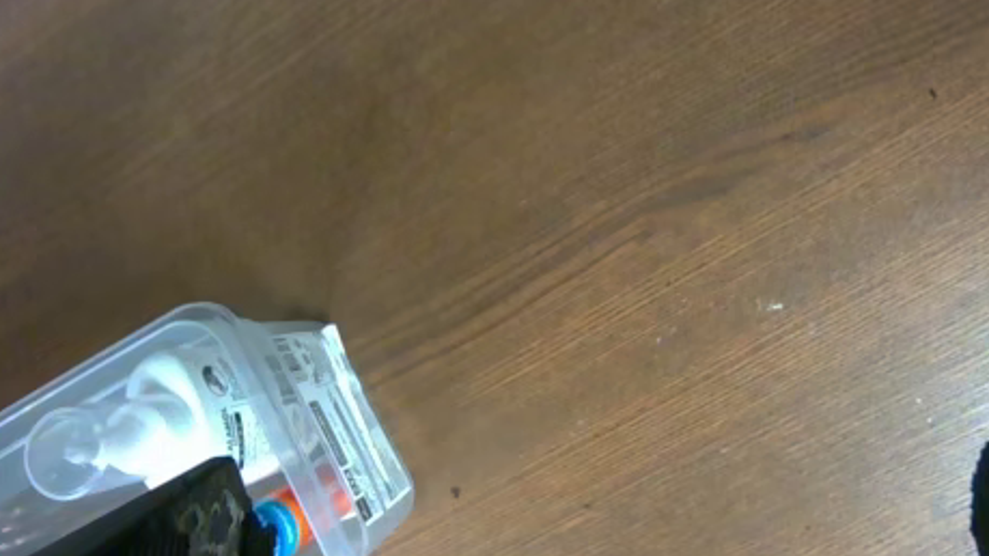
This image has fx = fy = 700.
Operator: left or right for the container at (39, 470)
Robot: left
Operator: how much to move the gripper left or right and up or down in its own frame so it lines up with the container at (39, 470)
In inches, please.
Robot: 7.1 to the left and 3.6 down
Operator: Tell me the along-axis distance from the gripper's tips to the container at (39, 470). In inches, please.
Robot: 4.0
